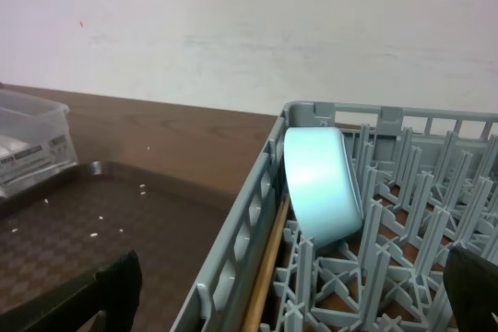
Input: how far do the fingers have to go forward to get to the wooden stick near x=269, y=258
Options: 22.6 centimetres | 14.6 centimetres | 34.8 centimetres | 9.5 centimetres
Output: 14.6 centimetres
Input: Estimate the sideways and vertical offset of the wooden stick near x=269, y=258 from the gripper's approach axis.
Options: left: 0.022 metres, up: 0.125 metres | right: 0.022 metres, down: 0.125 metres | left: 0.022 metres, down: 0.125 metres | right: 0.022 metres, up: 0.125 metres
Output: left: 0.022 metres, down: 0.125 metres
